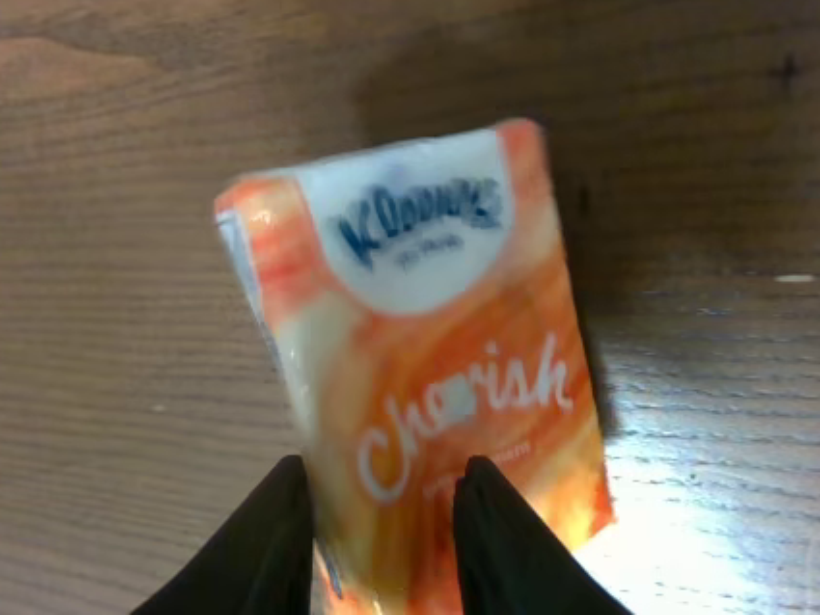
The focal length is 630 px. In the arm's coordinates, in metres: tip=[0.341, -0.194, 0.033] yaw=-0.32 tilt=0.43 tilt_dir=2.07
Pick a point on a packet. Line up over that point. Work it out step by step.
Packet: at (396, 247)
Where the gripper would land: (371, 490)
Error right in the picture ≈ 0.004 m
Error up in the picture ≈ 0.037 m
Picture right, in the arm's axes = (cos(yaw), sin(yaw)) = (cos(-0.32), sin(-0.32)) = (0.949, -0.315)
Picture up, in the arm's axes = (-sin(yaw), cos(yaw)) = (0.315, 0.949)
Move = error right · picture right + error up · picture up = 0.004 · (0.949, -0.315) + 0.037 · (0.315, 0.949) = (0.015, 0.034) m
Target = tip + move = (0.341, -0.194) + (0.015, 0.034) = (0.356, -0.160) m
Distance to move = √(0.015² + 0.034²) = 0.037 m
Lined up before moving (within 0.02 m)? 0.037 ≥ 0.02, so no
